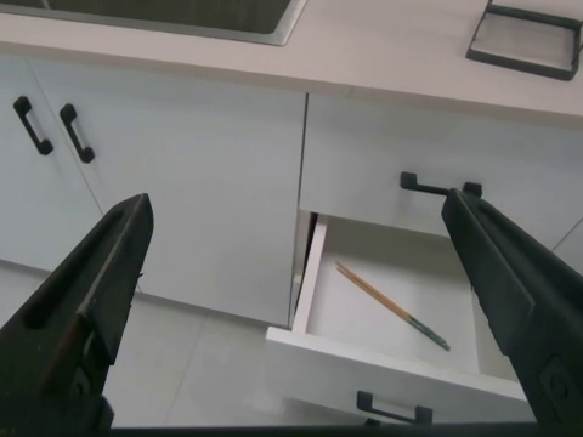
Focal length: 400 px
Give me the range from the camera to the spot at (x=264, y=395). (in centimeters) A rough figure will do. 87
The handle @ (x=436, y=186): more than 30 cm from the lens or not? yes
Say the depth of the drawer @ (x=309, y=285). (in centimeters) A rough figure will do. 53
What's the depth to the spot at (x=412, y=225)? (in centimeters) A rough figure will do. 55
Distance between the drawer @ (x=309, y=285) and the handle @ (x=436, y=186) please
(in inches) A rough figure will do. 8
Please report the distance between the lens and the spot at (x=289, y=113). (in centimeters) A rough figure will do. 45
